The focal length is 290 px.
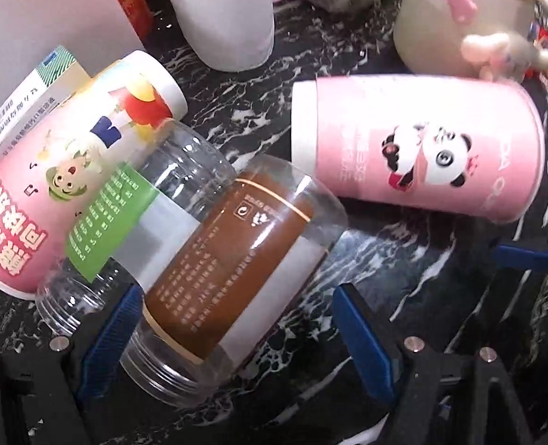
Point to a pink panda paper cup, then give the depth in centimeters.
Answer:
(420,148), 11.6 centimeters

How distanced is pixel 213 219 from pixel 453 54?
178 millimetres

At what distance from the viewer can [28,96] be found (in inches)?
4.86

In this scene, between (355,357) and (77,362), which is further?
(355,357)

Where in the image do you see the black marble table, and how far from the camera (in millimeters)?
(382, 259), 170 millimeters

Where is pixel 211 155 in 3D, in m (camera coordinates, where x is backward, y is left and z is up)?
(-0.133, 0.030, 0.032)

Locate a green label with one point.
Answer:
(131, 222)

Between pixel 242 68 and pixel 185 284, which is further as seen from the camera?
pixel 242 68

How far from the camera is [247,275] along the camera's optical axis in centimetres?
11.1

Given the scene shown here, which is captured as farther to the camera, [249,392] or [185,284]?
[249,392]

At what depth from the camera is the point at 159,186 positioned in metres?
0.123

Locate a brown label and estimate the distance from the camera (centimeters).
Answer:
[238,273], 11.1 centimeters

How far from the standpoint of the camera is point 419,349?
0.074m

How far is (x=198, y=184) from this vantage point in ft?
0.433

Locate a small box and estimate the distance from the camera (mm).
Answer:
(24, 110), 121 mm

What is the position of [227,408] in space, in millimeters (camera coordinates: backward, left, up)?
(-151, 25, -118)

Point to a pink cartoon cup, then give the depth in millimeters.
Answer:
[66, 175], 121 millimeters

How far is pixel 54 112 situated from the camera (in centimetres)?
12.0

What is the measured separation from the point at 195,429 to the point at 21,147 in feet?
0.676

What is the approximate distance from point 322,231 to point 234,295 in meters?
0.047

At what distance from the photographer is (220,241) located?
0.116m

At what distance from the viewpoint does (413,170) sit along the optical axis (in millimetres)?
123

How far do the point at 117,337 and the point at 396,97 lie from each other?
152 mm
